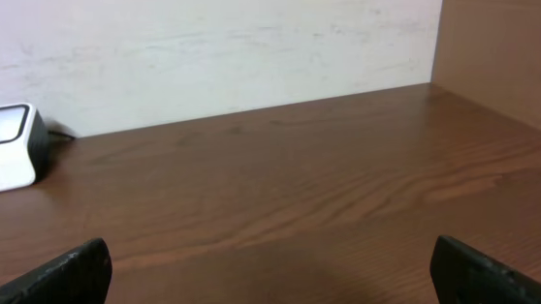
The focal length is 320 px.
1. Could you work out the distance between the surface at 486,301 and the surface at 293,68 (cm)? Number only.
56.5
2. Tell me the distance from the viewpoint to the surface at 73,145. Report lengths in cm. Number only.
54.0
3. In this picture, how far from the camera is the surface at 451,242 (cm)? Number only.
8.8
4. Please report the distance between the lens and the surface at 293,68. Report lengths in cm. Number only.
60.4
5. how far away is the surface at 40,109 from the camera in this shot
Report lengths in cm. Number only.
52.5
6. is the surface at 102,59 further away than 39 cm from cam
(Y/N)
Y
